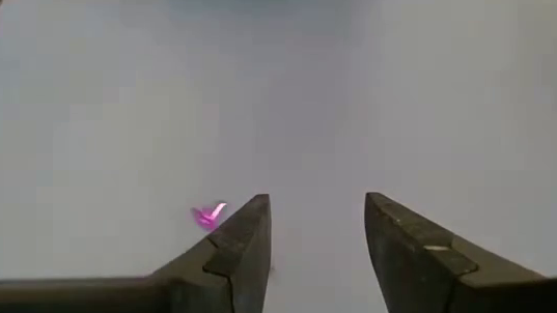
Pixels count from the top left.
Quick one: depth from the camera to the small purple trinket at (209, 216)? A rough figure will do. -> 23 cm
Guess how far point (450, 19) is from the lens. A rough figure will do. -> 29 cm
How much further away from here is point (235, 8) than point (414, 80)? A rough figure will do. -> 5 cm
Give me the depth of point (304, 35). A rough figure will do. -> 29 cm
